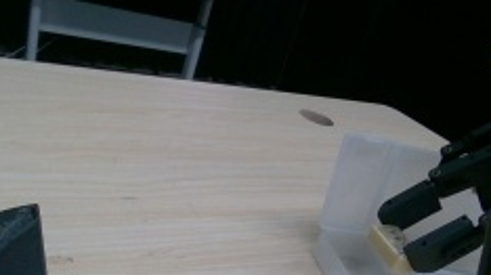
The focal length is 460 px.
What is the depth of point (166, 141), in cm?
42.4
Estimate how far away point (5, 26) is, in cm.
204.1
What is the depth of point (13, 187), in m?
0.302
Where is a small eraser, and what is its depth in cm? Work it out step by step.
Location: (385, 236)
Endpoints: (379, 226), (409, 274)
Size in pixels = √((409 - 379)² + (274 - 226)²) = 57 px
Physical size ≈ 3.5 cm
Distance from the camera = focal length × physical size / size in pixels = 460 × 3.5 / 57 = 28.2 cm
